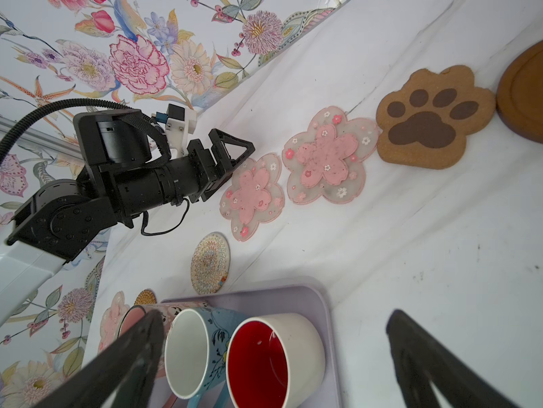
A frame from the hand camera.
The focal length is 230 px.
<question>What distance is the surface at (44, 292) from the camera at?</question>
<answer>~66.8 cm</answer>
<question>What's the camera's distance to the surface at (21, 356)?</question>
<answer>~61.2 cm</answer>
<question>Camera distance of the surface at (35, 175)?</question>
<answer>~70.1 cm</answer>
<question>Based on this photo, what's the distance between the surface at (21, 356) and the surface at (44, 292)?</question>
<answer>~14.2 cm</answer>
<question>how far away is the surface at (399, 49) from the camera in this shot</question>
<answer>~31.3 cm</answer>
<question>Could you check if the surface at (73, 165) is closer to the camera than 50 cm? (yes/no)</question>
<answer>No</answer>
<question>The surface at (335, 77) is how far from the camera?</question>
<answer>~37.0 cm</answer>
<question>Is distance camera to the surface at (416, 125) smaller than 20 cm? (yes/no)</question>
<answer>No</answer>
